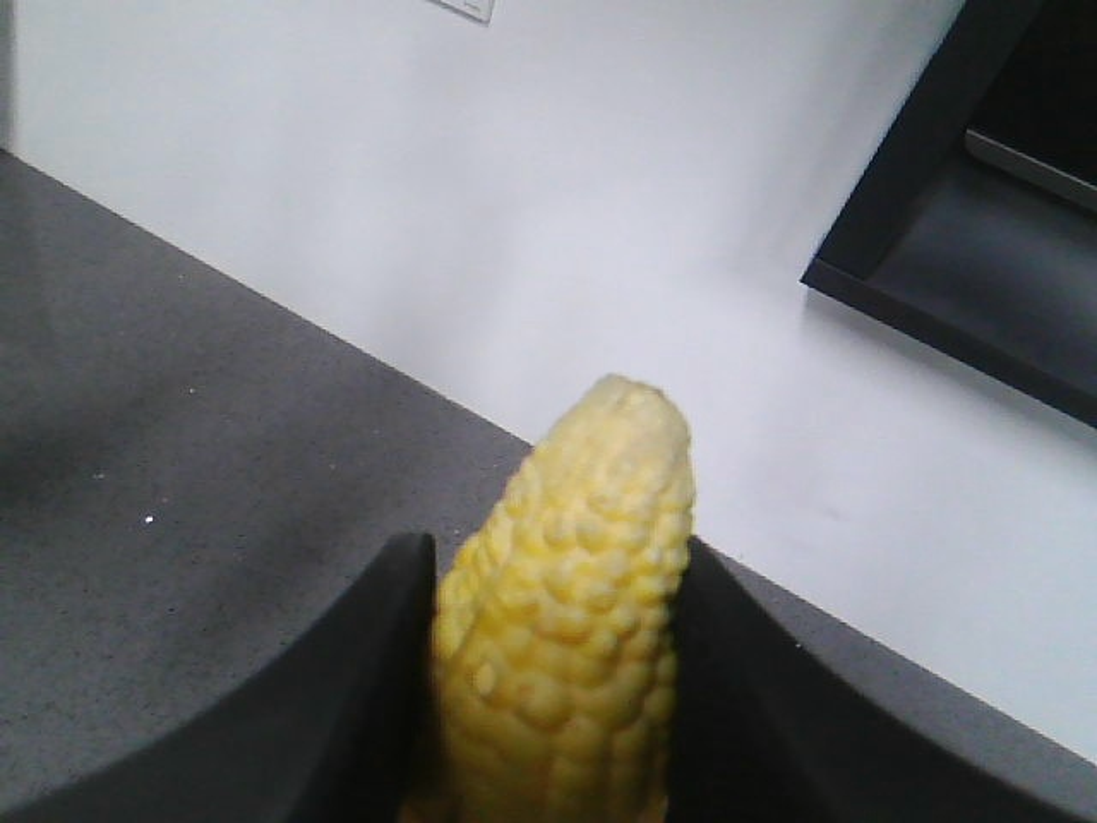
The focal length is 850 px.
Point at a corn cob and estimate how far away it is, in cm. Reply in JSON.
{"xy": [554, 667], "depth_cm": 10.0}
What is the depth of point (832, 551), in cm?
72.4
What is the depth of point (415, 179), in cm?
72.0
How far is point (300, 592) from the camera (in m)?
0.631
